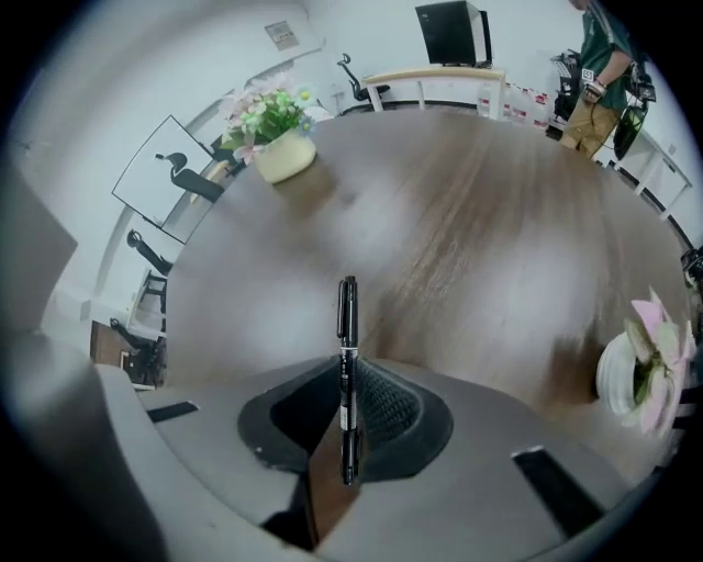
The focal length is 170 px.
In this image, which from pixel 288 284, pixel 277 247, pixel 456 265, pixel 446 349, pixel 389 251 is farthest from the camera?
pixel 277 247

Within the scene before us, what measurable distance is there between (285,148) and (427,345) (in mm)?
369

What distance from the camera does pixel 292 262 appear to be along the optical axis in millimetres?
196

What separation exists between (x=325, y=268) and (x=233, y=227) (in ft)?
0.961

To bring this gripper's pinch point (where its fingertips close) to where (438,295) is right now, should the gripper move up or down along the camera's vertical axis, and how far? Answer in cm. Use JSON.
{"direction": "up", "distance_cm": 3.8}

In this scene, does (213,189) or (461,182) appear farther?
(213,189)

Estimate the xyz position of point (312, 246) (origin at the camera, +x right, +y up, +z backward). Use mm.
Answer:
(-46, 37, -194)

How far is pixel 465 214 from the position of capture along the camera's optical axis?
0.140 metres

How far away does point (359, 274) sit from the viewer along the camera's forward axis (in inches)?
6.12

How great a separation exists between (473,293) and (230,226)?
0.453 metres

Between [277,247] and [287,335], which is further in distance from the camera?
[277,247]

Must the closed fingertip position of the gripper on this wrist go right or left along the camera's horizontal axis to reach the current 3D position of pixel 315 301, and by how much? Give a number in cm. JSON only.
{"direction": "left", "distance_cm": 2.8}

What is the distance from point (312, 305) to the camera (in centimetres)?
16.0

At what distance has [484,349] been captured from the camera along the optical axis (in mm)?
94

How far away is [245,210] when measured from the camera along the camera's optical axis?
32.8 centimetres

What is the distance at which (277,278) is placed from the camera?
195 millimetres

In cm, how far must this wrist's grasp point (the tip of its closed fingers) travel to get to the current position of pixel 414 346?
5.5

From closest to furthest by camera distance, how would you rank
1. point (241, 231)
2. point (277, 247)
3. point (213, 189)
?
1. point (277, 247)
2. point (241, 231)
3. point (213, 189)

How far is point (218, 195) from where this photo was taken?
1239mm

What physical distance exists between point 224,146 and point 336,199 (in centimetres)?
28.4

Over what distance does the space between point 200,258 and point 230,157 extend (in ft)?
8.541

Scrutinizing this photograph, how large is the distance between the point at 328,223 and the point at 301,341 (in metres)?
0.141

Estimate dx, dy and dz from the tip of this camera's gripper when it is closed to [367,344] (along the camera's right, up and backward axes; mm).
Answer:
(20, -1, -21)

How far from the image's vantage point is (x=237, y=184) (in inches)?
18.12

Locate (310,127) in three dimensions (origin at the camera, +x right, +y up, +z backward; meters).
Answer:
(-0.067, 0.248, -0.215)

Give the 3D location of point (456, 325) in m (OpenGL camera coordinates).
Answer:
(0.079, -0.036, -0.109)

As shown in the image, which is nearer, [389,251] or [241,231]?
[389,251]
